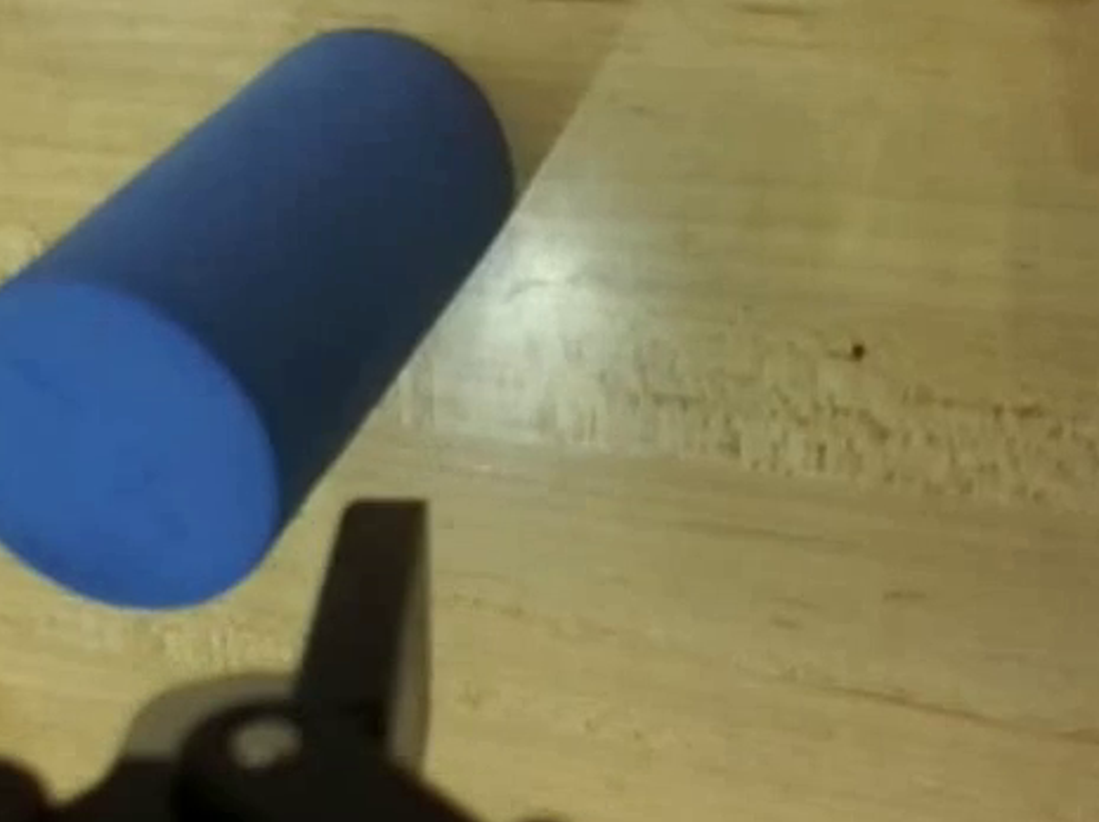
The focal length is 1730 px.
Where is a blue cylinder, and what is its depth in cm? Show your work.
Pixel: (171, 369)
Edges: (96, 208), (370, 409)
Span in the image = √((370 − 96)² + (409 − 208)²) = 340 px
Physical span ≈ 3.3 cm
Distance = focal length × physical span ÷ span in the image = 1730 × 3.3 ÷ 340 = 16.8 cm
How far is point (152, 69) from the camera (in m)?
0.234
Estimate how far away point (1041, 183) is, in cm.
20.7
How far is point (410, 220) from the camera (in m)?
0.194
